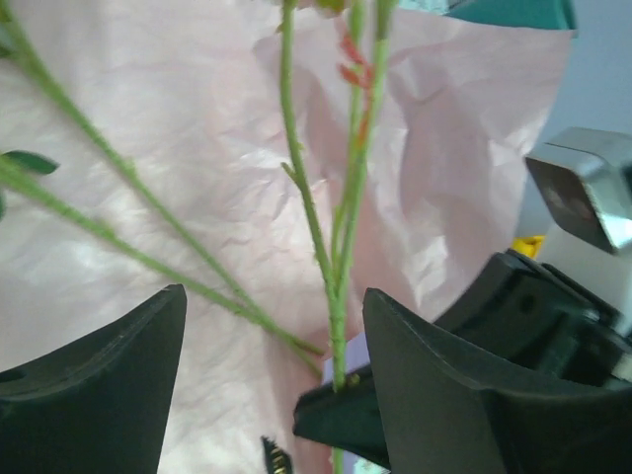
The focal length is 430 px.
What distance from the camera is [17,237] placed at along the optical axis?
0.224 metres

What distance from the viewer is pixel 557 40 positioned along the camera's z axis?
0.369m

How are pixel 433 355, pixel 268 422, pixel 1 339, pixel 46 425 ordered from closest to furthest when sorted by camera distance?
pixel 46 425 < pixel 433 355 < pixel 1 339 < pixel 268 422

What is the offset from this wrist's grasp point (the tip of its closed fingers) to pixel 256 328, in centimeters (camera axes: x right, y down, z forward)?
(-3.5, 5.4, 19.4)

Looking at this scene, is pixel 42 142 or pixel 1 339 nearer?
pixel 1 339

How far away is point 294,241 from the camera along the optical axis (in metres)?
0.381

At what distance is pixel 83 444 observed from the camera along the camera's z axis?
68mm

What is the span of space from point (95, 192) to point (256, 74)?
19.6 cm

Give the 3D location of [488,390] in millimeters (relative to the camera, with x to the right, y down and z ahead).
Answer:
(26, 23, 65)

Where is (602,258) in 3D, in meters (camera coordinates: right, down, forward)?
(0.112, 0.008, 0.174)

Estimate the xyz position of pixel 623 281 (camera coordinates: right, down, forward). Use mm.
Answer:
(113, 17, 165)

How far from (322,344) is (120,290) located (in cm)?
19.9

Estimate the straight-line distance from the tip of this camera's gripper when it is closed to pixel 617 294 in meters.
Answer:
0.128

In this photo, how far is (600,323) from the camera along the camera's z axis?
16.4 centimetres

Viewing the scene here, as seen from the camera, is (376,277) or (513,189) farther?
(376,277)

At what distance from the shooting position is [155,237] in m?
0.287

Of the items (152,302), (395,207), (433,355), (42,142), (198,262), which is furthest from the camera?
(395,207)

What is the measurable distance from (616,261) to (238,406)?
0.257 meters

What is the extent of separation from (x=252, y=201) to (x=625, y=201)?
255 mm

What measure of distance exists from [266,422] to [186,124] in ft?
0.796

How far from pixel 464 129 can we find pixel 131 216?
0.274m

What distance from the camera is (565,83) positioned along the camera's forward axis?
746 millimetres

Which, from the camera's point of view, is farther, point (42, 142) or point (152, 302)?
point (42, 142)

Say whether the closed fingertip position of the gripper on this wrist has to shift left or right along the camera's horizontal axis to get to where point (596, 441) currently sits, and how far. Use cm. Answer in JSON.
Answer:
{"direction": "right", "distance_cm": 4.5}

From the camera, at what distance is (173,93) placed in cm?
31.8

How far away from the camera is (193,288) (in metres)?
0.302

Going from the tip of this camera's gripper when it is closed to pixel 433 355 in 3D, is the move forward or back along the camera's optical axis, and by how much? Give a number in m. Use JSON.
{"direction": "back", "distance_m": 0.060}
